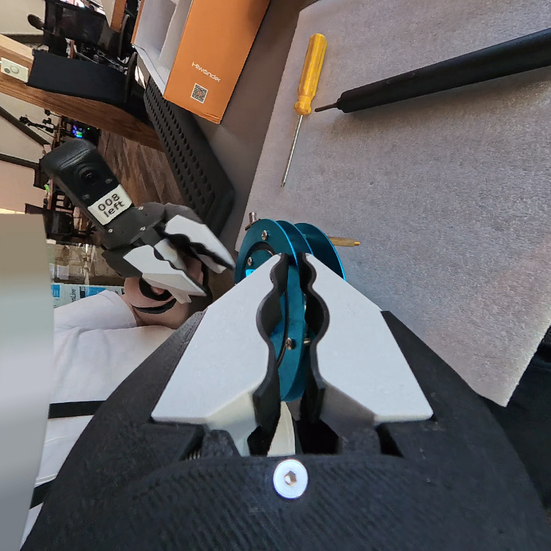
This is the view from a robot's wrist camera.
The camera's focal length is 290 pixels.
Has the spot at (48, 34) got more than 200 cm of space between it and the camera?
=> Yep.
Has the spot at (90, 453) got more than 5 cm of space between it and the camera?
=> Yep.
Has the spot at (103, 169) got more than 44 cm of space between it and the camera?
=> Nope.
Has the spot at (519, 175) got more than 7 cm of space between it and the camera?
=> Yep.
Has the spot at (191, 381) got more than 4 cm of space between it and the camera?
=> Yep.
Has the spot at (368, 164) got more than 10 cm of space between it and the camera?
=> Yep.
